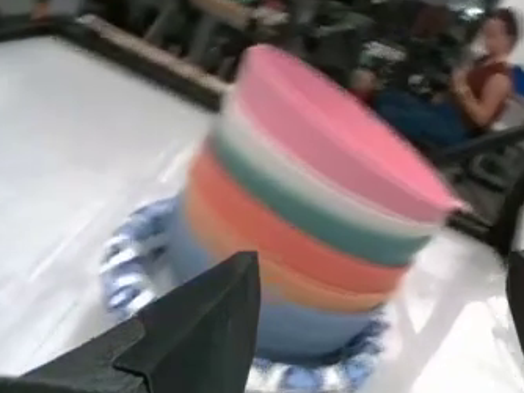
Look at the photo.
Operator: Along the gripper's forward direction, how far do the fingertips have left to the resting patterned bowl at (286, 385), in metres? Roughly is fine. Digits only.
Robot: 0.12
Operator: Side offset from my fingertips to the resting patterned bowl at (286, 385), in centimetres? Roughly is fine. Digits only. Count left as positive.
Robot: 4
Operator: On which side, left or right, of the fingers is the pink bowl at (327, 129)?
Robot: left
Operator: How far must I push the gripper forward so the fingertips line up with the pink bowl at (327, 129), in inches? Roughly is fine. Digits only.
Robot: 5
